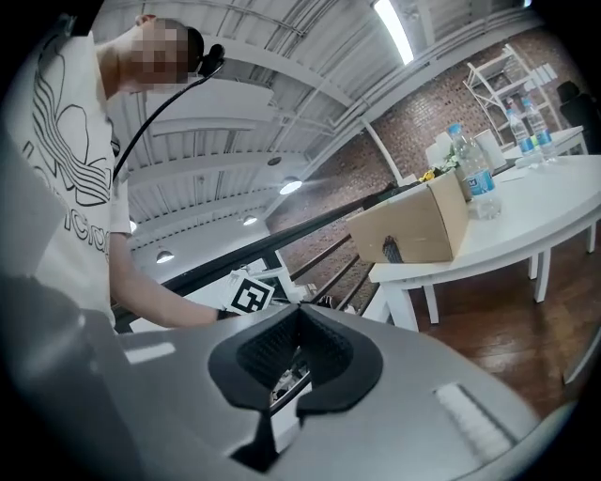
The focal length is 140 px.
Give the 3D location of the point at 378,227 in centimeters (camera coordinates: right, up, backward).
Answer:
(17.3, 2.3, -29.0)

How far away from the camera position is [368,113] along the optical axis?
2106 millimetres

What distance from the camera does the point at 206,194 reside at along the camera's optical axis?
298.2 cm

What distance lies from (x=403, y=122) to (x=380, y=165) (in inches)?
37.52

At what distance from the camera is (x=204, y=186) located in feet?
8.815

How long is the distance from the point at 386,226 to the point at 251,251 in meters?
0.513

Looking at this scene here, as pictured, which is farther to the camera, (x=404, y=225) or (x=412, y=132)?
(x=412, y=132)

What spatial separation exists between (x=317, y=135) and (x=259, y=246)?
329.8 centimetres

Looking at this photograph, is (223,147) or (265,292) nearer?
(265,292)

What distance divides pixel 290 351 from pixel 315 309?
4.0cm

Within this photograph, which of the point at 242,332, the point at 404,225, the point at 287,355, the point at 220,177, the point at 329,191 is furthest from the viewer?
the point at 329,191

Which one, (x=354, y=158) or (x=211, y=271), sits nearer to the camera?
(x=211, y=271)

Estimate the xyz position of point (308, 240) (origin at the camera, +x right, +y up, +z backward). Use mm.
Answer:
(225, -57, -4143)

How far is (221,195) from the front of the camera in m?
3.362

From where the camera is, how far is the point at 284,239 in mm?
709

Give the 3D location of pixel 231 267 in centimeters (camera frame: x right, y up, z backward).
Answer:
(-27.6, -11.7, -52.7)

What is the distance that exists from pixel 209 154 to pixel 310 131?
2053 mm

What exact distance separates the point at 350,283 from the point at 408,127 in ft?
12.181

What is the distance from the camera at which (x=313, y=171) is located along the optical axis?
3.570 m

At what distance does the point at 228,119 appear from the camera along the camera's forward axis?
1.374 metres

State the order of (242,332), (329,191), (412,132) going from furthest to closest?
(329,191)
(412,132)
(242,332)

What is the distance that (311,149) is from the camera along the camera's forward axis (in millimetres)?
3240

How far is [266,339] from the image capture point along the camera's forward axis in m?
0.068
